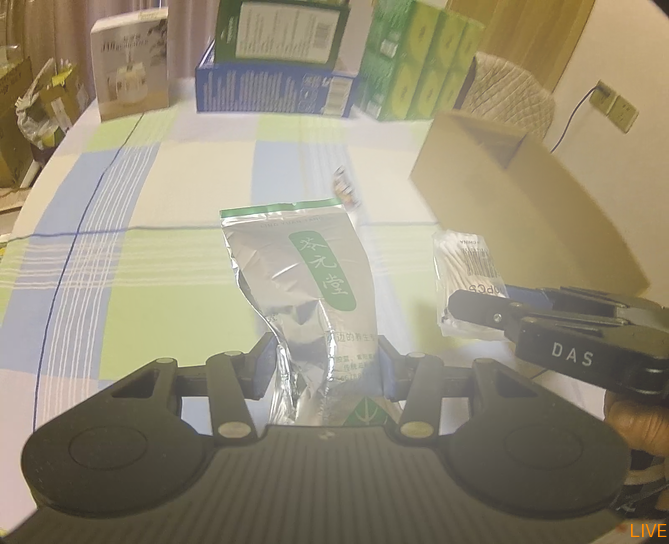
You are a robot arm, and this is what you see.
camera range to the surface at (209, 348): 0.25 m
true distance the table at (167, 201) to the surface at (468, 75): 0.73 m
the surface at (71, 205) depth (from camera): 0.30 m
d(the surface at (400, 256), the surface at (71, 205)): 0.43 m
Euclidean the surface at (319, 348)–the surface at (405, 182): 0.39 m
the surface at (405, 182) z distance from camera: 0.46 m
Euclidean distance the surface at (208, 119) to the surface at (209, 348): 0.39 m
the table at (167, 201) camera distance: 0.34 m
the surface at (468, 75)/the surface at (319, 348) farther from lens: the surface at (468, 75)
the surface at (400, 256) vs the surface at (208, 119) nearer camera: the surface at (400, 256)
